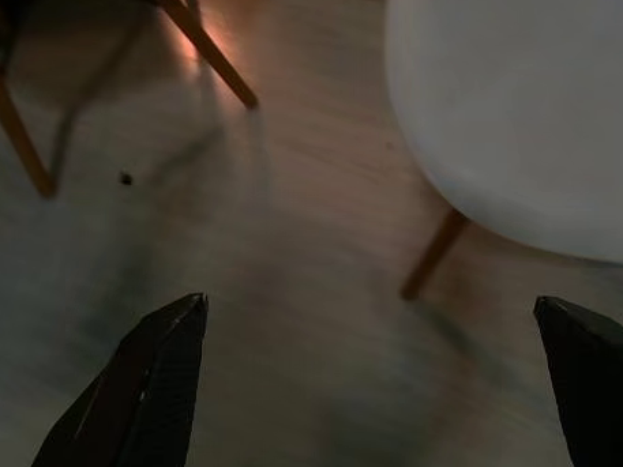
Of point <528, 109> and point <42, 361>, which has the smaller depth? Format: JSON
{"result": "point <528, 109>"}

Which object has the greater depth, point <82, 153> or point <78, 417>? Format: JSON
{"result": "point <82, 153>"}

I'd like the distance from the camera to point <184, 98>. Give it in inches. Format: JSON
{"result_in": 37.8}

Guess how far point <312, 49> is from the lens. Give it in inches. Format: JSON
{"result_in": 37.8}

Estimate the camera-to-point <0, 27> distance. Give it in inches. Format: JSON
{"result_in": 40.4}

